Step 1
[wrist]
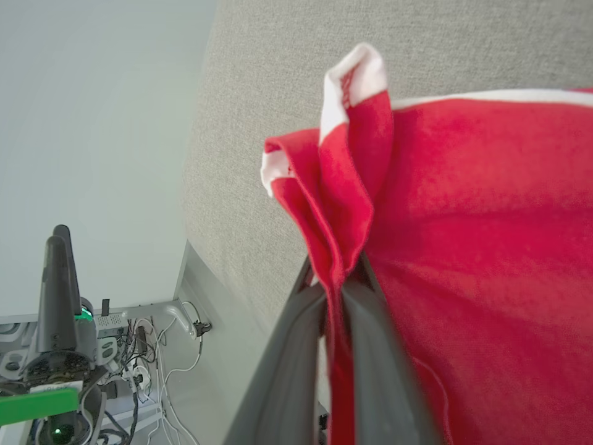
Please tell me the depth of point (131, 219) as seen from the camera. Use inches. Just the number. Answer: 36.8
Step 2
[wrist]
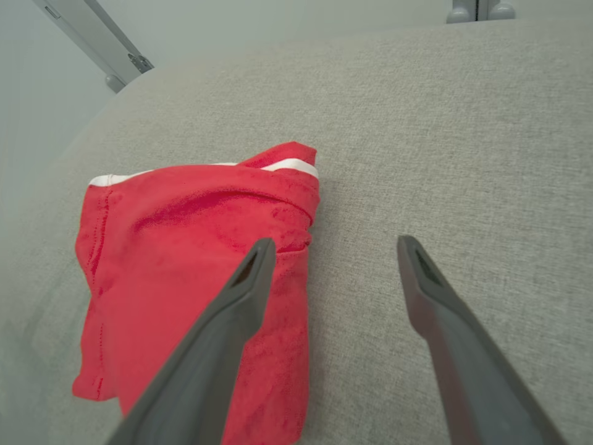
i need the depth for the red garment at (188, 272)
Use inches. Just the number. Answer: 6.5
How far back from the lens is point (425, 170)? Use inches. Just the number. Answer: 7.4
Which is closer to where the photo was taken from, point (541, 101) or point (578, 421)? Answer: point (578, 421)
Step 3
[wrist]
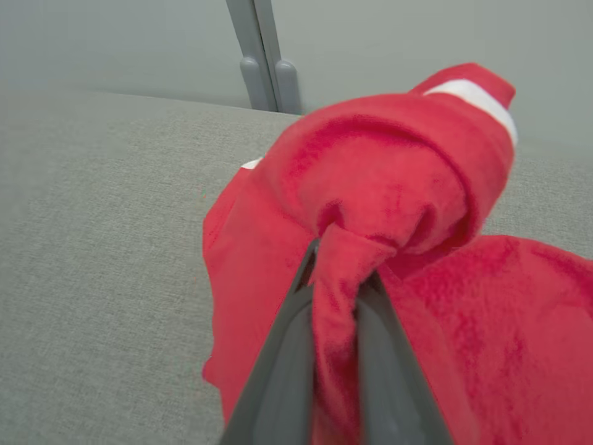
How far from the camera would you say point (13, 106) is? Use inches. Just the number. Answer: 15.1
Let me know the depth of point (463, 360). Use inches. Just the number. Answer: 6.6
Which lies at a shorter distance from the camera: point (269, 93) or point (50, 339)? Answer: point (50, 339)
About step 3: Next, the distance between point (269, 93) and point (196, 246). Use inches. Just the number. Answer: 18.8
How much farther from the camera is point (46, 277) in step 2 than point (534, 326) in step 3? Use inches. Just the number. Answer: 5.9
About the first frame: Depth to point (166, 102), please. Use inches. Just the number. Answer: 38.0
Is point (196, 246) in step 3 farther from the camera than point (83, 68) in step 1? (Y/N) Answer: N
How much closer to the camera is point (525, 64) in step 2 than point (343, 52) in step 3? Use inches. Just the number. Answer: 11.8
